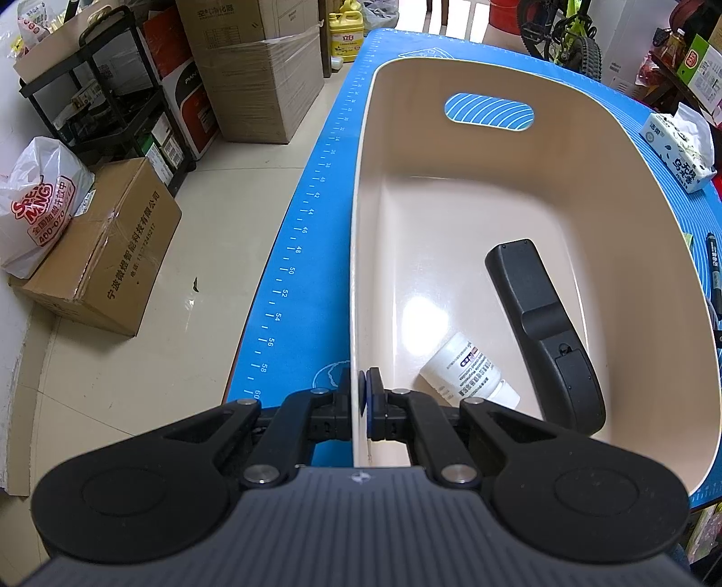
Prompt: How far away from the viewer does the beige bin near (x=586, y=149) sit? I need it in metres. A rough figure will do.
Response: Around 0.23 m.

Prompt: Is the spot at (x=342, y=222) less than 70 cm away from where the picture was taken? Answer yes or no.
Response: Yes.

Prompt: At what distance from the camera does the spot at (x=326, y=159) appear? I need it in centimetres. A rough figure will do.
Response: Around 31 cm.

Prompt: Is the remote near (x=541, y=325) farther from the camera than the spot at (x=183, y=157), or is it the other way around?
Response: The spot at (x=183, y=157).

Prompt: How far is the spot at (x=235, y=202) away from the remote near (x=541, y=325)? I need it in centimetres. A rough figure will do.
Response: Around 88 cm.

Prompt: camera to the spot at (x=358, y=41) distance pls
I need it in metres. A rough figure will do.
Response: Around 1.12 m.

